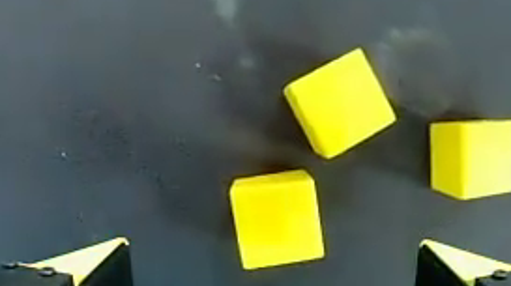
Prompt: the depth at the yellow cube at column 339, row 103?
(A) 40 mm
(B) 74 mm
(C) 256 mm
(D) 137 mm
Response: (D) 137 mm

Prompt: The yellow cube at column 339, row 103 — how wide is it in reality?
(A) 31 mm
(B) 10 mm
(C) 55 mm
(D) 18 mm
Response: (A) 31 mm

